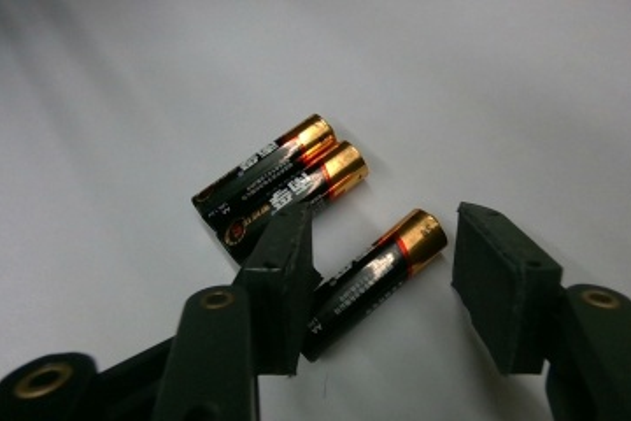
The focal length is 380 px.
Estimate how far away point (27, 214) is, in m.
0.14
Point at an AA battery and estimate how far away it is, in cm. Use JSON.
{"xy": [349, 295], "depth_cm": 10.4}
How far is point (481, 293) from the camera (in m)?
0.08
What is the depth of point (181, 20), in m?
0.18
